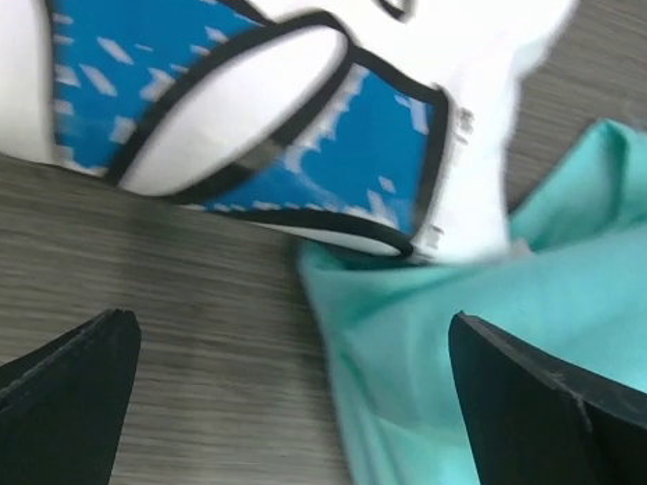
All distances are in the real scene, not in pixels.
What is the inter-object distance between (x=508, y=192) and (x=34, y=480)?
0.21 metres

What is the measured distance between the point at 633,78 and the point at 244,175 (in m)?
0.21

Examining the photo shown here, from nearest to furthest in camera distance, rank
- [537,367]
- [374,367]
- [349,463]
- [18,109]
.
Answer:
[537,367], [18,109], [374,367], [349,463]

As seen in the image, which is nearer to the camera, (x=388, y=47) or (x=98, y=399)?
(x=98, y=399)

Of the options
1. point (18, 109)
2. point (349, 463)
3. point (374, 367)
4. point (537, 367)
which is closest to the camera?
point (537, 367)

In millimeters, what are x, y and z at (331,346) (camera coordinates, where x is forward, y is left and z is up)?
(190, -3, -36)

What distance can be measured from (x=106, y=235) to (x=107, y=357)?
2.73 inches

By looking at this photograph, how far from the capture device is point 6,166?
0.567ft

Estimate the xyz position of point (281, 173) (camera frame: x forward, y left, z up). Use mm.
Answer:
(160, 12, 20)

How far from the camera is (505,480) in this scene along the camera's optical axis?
4.33 inches

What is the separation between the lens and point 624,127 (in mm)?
257

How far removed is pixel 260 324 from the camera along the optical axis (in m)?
0.20

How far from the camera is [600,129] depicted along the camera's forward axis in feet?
0.84

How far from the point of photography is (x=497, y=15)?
0.19 m

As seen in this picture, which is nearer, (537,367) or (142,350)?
(537,367)

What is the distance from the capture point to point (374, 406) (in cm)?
17.3

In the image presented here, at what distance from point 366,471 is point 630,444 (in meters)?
0.13

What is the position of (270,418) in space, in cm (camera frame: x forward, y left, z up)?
(19.4, 1.9, -6.4)

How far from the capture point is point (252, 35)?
160mm

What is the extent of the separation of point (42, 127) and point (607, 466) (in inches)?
5.70

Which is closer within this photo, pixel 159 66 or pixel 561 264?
pixel 159 66

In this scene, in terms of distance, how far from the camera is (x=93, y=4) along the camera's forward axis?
145 millimetres

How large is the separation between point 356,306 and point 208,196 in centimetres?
5.9
